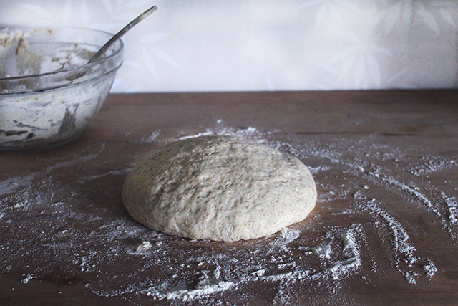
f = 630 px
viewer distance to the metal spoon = 83.0 cm
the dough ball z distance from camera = 69.5 cm
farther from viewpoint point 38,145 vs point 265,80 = point 265,80
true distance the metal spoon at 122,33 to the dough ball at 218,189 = 27.1 cm
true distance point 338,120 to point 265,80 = 17.5 cm
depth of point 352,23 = 103.9 cm
